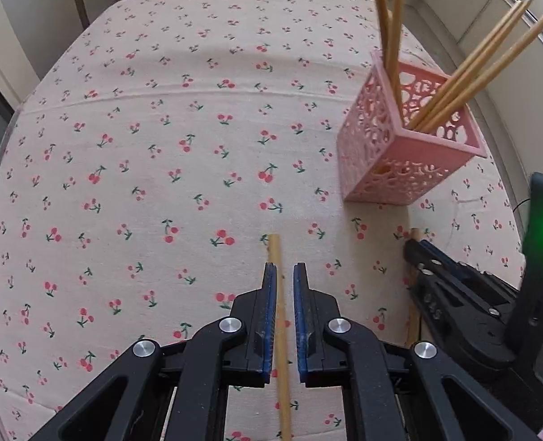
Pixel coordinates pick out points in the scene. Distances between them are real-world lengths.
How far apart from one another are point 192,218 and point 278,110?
0.422 feet

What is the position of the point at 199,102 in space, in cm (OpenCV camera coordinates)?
(-7.0, -11.0, 23.9)

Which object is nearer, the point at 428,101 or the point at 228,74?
the point at 428,101

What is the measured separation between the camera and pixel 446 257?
0.19 metres

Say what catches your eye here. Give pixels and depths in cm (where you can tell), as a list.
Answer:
- wooden chopstick (280, 315)
- pink perforated holder (402, 149): 14.8 cm

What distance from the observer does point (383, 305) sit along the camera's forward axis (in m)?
0.20

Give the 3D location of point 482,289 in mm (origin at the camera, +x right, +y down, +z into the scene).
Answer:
(156, 55, 158)

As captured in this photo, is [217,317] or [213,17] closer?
[217,317]

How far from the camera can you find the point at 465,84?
0.476 ft

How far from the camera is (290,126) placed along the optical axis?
0.24 m

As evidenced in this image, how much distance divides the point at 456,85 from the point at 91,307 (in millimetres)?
319

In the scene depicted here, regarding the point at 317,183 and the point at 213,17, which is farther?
the point at 213,17

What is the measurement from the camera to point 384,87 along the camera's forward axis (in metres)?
0.14

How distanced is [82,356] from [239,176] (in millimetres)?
199

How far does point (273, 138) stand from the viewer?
23.7cm

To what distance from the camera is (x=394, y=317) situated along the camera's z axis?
0.663ft

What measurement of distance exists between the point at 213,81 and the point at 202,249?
16.8 centimetres

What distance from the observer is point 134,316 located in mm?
177
